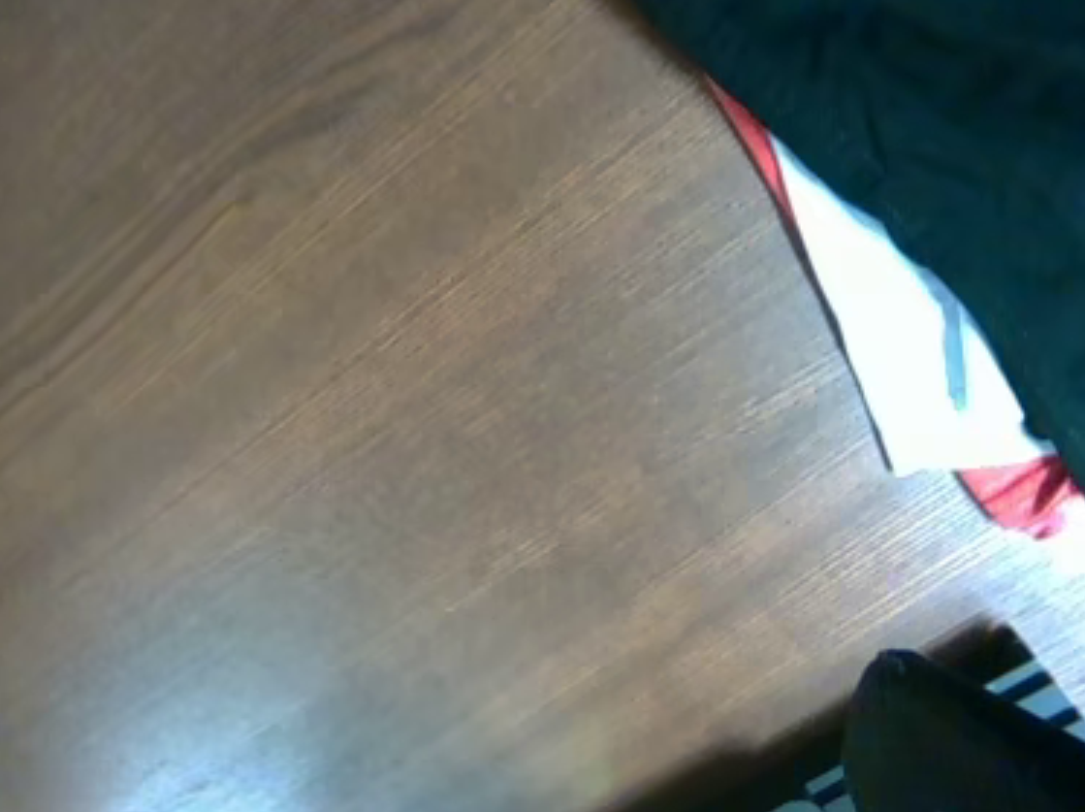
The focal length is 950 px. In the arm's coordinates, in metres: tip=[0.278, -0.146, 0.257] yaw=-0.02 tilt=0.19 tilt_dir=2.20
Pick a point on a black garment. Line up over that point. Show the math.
Black garment: at (1019, 18)
Spot straight below the gripper: (501, 245)
Error right in the picture ≈ 0.158 m
Error up in the picture ≈ 0.078 m
Picture right, in the arm's axes = (cos(yaw), sin(yaw)) = (cos(-0.02), sin(-0.02)) = (1.000, -0.020)
Picture up, in the arm's axes = (-sin(yaw), cos(yaw)) = (0.020, 1.000)
Move = error right × picture right + error up × picture up = 0.158 × (1.000, -0.020) + 0.078 × (0.020, 1.000) = (0.160, 0.075) m
Goal = tip + move = (0.278, -0.146) + (0.160, 0.075) = (0.438, -0.071) m
Distance to move = √(0.160² + 0.075²) = 0.177 m
Lined up already (within 0.02 m)? 0.177 ≥ 0.02, so no
